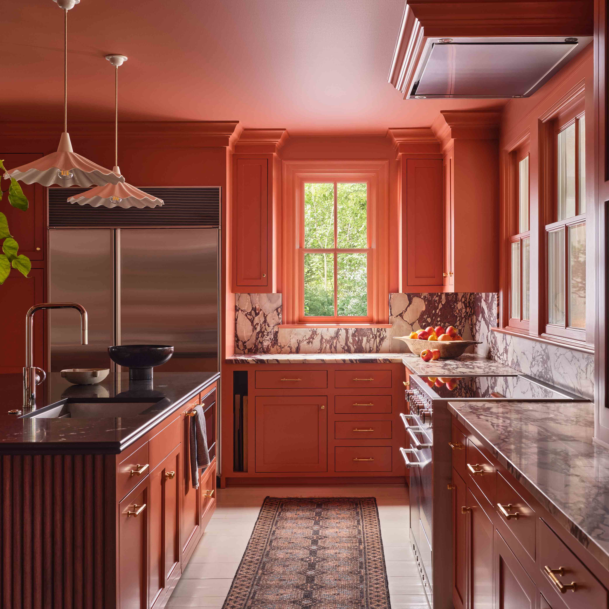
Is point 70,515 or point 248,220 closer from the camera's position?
point 70,515

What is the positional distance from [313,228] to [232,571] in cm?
278

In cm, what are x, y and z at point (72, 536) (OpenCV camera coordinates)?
(-68, 68, 158)

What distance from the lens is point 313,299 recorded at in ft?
15.1

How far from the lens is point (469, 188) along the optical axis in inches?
150

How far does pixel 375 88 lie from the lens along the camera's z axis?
3.31 m

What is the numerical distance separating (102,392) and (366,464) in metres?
2.17

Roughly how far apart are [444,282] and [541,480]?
2985 mm

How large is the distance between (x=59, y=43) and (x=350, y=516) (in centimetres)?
312

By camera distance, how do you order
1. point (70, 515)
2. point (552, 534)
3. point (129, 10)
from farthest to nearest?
point (129, 10) → point (70, 515) → point (552, 534)

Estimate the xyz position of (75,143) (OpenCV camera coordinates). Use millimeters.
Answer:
(-1700, -1199, 4039)

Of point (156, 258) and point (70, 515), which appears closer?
point (70, 515)

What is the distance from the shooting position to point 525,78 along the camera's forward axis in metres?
2.36

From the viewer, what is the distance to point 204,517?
292 cm

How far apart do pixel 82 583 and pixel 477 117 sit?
3473 millimetres

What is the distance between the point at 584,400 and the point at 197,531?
6.37ft

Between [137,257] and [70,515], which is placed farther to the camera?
[137,257]

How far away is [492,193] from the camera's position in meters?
3.79

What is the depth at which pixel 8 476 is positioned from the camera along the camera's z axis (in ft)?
5.14

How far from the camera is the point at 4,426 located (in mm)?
1791

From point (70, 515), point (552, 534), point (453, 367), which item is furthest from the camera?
point (453, 367)

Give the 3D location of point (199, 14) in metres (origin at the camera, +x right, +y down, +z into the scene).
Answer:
(-0.47, -1.30, 2.44)

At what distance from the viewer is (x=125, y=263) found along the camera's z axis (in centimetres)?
399
